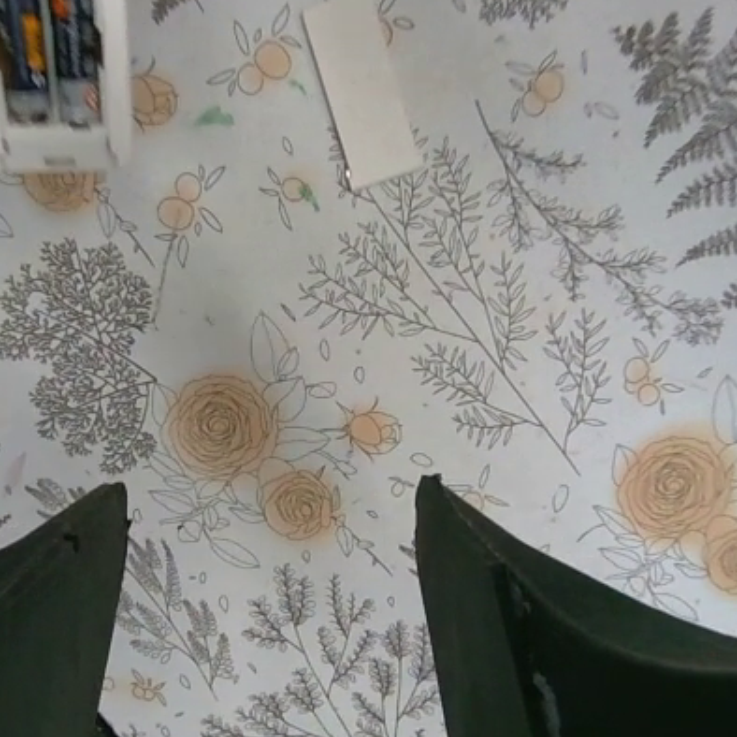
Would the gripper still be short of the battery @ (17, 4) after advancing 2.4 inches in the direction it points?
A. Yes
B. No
A

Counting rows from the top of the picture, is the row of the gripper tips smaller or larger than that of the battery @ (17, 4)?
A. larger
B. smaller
A

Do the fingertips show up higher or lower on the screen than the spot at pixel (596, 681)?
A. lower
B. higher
B

